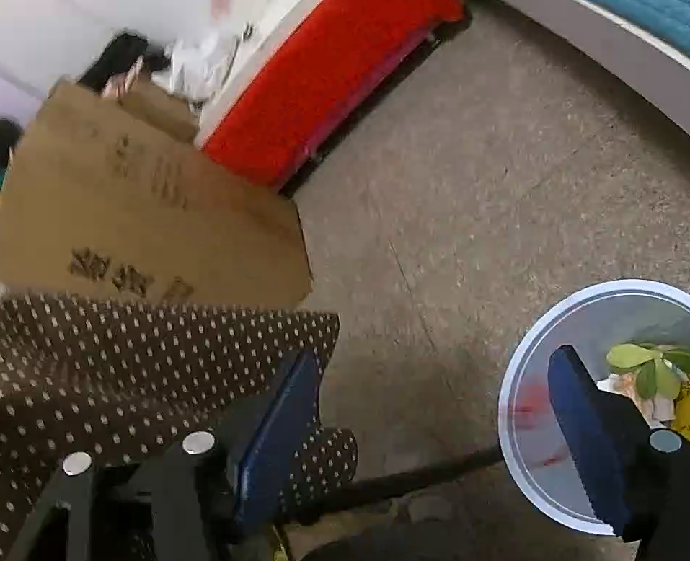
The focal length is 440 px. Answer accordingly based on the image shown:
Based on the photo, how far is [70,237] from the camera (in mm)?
894

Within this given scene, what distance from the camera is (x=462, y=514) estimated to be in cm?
68.2

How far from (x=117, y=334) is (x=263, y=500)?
26.0 cm

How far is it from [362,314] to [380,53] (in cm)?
68.9

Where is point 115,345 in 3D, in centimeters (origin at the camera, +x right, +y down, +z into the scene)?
(-16.7, 4.9, 28.8)

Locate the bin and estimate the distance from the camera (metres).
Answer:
[624, 302], 0.382 metres

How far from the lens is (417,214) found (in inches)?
38.87

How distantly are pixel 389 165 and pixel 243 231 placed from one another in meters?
0.410

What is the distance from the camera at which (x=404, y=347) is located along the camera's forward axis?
2.938 ft

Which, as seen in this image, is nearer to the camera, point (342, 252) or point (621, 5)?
point (621, 5)

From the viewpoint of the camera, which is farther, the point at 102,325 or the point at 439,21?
the point at 439,21

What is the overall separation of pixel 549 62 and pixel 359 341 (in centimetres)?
76.2

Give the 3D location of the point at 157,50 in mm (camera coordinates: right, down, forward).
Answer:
(-627, -691, 1182)

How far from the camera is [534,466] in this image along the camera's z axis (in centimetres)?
40.6

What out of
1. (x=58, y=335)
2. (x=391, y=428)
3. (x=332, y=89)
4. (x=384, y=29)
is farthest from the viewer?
(x=332, y=89)

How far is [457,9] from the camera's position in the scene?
101.5 centimetres

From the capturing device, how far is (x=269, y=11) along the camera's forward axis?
117.7 centimetres

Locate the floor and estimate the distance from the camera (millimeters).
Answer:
[465,172], 914 millimeters

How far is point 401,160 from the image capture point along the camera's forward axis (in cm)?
108.7
